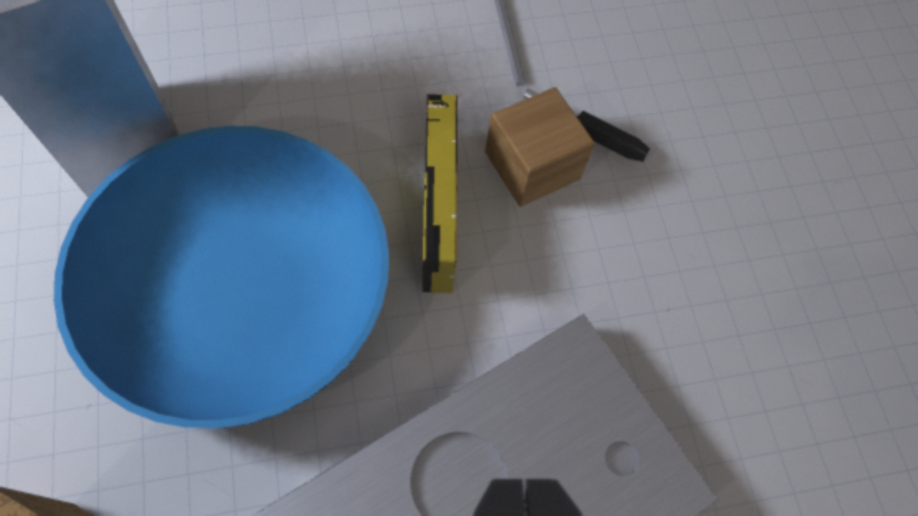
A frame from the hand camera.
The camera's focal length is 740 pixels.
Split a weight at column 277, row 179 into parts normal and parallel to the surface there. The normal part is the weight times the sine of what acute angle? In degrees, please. 46
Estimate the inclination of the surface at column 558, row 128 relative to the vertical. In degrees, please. 90
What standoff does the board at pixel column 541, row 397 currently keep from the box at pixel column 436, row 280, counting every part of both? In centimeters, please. 4
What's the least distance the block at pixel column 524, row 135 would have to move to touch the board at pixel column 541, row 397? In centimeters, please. 6
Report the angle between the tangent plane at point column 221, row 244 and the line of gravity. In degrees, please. 90
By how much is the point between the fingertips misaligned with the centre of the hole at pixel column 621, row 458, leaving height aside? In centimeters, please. 7
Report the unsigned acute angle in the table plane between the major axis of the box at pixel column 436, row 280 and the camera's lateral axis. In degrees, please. 90
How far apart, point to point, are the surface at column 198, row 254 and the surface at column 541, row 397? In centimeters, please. 16
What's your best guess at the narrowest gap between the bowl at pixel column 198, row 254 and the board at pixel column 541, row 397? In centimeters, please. 3
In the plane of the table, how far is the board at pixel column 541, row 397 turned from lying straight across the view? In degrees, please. 32
